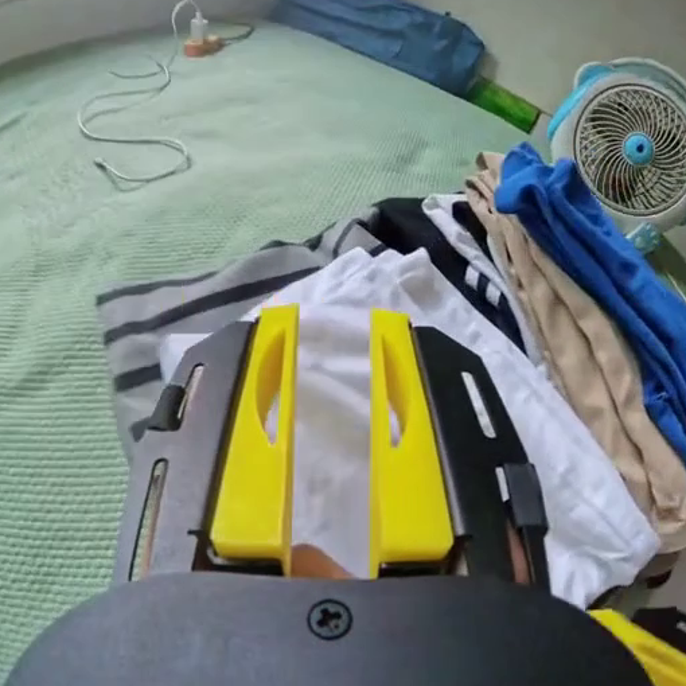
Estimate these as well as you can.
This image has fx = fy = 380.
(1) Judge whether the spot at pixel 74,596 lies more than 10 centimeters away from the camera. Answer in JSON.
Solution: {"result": true}
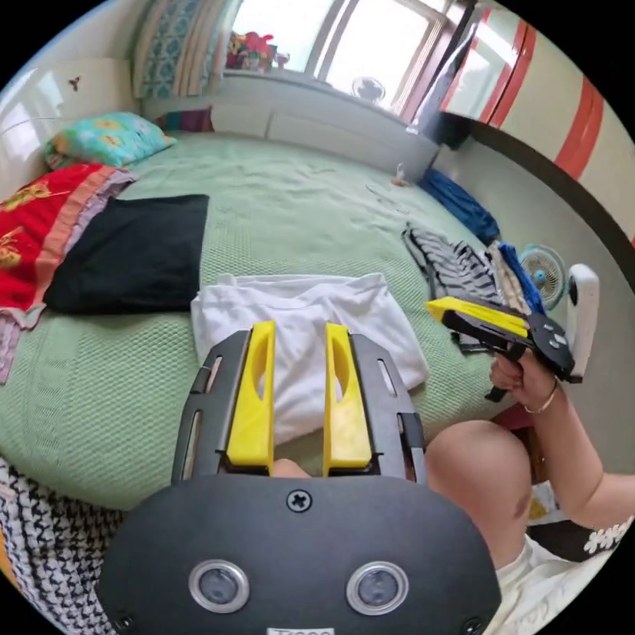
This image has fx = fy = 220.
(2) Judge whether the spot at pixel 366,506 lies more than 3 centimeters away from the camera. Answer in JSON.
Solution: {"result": true}
